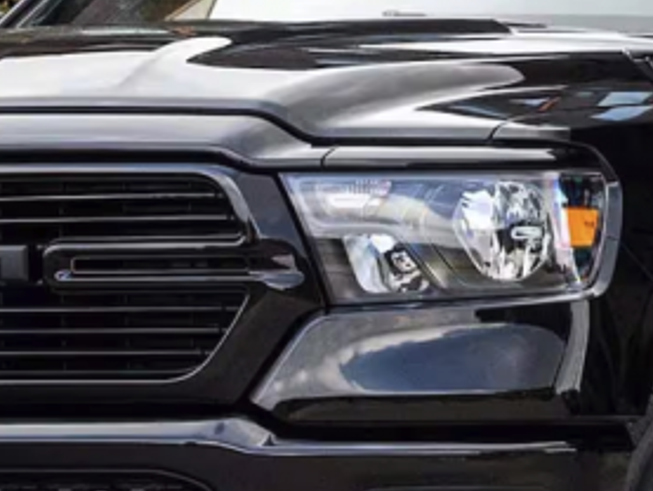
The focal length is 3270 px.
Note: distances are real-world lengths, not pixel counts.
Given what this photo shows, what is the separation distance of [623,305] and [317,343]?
0.44 metres

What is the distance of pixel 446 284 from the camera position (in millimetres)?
4298

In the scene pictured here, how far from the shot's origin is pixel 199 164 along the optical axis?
4290mm

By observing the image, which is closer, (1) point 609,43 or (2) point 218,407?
(2) point 218,407

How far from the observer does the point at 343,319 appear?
425 cm

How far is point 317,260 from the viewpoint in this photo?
4.26 m

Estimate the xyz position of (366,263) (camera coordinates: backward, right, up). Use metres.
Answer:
(-4.29, 0.05, -0.02)

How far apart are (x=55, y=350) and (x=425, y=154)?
551 millimetres

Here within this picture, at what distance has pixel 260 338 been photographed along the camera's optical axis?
4.25 m

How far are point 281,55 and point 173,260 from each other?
0.55 metres

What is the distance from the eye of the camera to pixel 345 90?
450 centimetres

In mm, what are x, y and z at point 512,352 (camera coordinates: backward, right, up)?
(-4242, 241, -139)

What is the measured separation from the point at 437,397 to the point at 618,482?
0.99ft

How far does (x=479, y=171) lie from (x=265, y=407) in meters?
0.42

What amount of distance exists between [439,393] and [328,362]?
15 cm

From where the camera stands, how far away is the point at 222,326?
14.0ft

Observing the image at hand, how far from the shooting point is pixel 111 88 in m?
4.50

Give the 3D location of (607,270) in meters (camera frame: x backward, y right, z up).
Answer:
(-4.37, 0.37, -0.03)

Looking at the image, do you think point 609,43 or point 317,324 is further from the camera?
point 609,43

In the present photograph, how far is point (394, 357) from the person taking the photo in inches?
167
